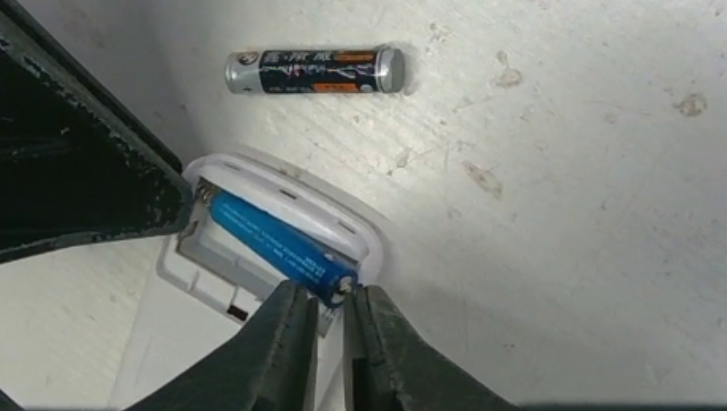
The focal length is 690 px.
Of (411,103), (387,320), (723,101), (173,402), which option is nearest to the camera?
(173,402)

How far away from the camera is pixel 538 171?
0.502 ft

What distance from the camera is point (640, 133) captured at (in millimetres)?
144

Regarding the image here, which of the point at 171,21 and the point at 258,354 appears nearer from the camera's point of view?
the point at 258,354

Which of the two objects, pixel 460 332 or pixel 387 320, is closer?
pixel 387 320

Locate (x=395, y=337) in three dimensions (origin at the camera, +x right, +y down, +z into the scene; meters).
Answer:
(0.005, 0.021, 0.108)

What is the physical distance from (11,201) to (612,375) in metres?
0.14

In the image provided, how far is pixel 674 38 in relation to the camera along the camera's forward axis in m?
0.14

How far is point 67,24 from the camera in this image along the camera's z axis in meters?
0.19

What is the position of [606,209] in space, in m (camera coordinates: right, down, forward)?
(0.052, 0.001, 0.150)

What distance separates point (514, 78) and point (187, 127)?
8.5 cm

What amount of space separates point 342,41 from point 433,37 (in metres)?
0.02

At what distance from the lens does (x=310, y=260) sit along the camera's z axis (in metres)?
0.16

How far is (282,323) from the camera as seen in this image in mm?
116

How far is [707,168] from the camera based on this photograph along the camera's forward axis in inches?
5.57

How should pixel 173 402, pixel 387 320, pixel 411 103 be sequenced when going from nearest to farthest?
1. pixel 173 402
2. pixel 387 320
3. pixel 411 103

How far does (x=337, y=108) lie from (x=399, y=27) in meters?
0.02

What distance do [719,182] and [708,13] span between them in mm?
34

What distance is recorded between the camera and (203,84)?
176 mm

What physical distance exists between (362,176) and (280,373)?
7.8cm

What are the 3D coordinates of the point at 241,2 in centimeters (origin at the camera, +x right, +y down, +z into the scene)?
(-3.0, -5.0, 16.7)

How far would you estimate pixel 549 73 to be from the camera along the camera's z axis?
147 mm
